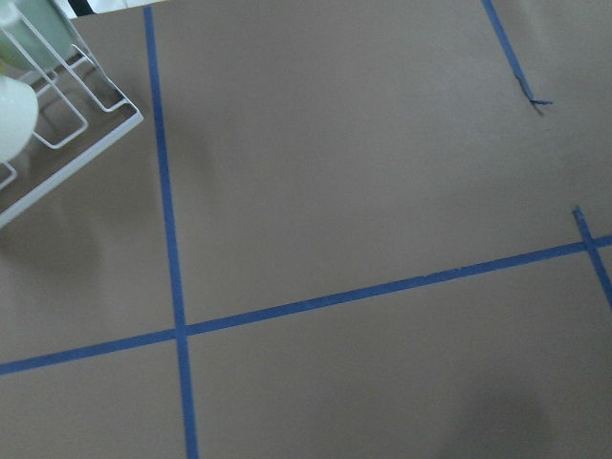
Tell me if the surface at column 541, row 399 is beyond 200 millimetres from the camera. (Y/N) Y
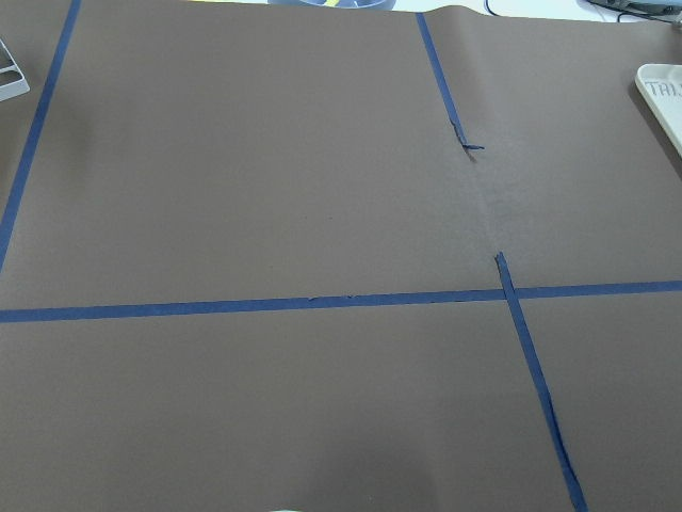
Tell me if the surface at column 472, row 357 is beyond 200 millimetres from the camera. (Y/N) Y
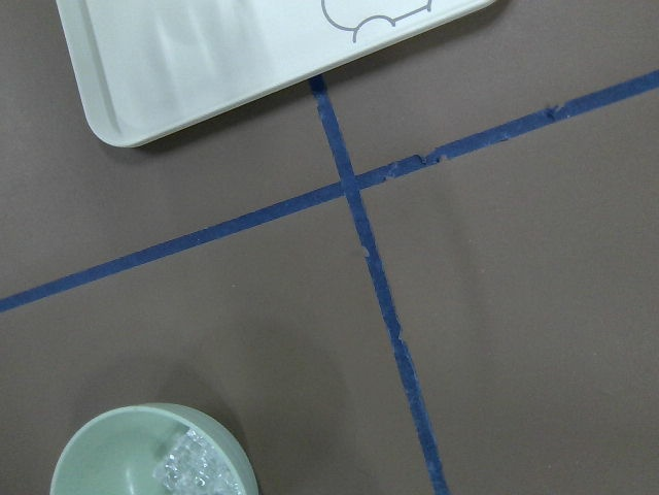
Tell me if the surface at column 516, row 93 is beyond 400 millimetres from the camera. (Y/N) N
